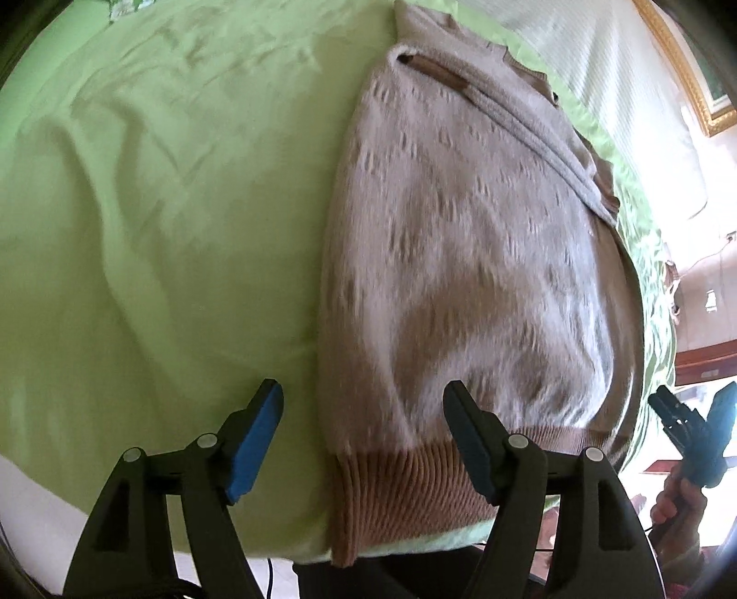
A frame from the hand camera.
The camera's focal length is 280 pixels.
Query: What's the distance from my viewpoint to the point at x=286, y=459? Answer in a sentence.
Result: The depth is 4.4 inches.
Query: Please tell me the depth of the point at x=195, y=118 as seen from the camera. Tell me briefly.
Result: About 4.7 inches from the camera.
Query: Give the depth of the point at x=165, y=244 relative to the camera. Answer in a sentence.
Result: It's roughly 4.2 inches from the lens.
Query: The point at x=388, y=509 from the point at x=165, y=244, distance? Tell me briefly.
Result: Straight line: 6.7 inches.
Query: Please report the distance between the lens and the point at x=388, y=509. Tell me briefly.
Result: 4.7 inches or so.
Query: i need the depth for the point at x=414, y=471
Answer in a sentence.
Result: It's 4.9 inches away.
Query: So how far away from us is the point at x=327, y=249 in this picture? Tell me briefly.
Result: Estimated at 5.1 inches.
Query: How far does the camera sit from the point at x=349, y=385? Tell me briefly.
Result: Roughly 4.5 inches from the viewpoint.
